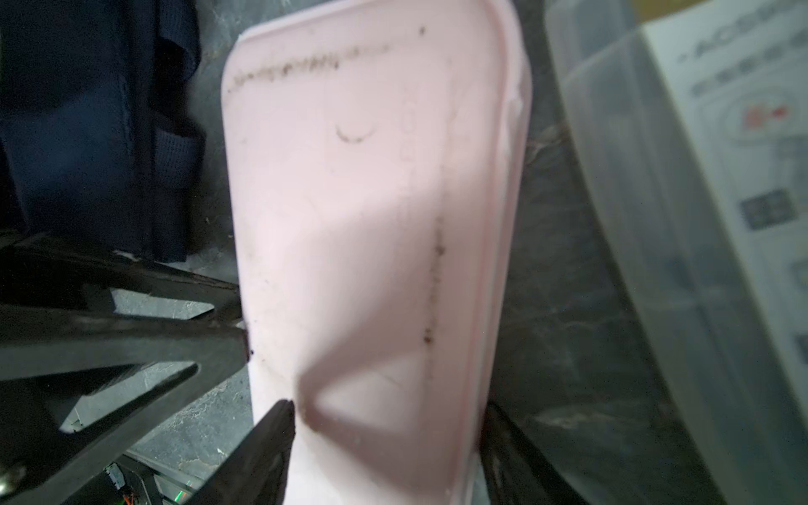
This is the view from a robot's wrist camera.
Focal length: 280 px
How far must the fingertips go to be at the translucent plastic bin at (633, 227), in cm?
About 8.6 centimetres.
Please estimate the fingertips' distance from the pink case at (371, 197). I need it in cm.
About 6.8 centimetres.
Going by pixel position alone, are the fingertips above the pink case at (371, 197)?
No.
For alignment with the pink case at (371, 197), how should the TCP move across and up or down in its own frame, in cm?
0.3 centimetres to the left; 6.7 centimetres up.
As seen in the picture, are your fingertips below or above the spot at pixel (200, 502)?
Above.
